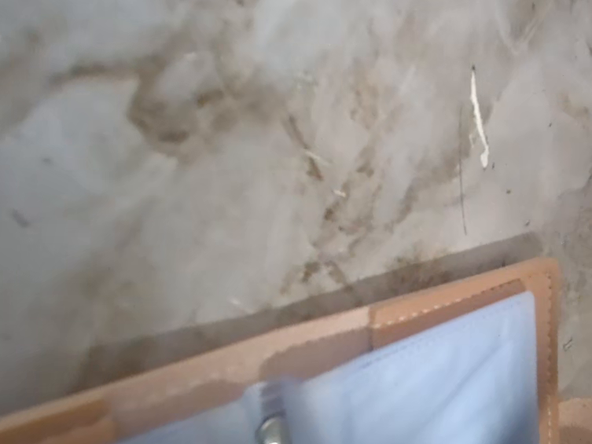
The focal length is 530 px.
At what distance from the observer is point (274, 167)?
0.295 ft

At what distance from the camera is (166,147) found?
0.268 feet

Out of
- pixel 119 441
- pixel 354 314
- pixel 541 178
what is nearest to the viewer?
pixel 119 441

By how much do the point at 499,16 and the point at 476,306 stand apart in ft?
0.199

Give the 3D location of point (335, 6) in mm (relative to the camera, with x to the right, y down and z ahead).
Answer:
(8, -33, 96)

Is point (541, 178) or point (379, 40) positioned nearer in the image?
point (379, 40)

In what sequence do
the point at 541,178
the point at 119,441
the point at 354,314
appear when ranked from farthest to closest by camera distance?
the point at 541,178 → the point at 354,314 → the point at 119,441

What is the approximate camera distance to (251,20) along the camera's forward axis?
0.088 metres

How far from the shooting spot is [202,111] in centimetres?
8.4

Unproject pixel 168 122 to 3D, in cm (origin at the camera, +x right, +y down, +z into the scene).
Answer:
(-1.6, -1.2, 8.2)

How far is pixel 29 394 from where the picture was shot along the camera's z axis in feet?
0.237

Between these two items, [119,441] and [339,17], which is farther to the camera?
[339,17]

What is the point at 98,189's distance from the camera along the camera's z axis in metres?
0.077

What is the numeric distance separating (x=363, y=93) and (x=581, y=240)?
0.272 feet

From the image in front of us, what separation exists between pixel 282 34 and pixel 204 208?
0.029 metres

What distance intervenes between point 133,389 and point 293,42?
0.180 feet

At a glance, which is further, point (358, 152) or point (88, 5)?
point (358, 152)

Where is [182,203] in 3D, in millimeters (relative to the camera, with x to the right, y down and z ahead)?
(-15, -2, 82)

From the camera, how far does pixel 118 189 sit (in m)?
0.078

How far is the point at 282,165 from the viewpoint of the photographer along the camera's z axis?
0.091 meters

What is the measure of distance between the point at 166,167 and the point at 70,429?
1.35 inches

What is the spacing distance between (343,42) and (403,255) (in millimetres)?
37

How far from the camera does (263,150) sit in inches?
3.51
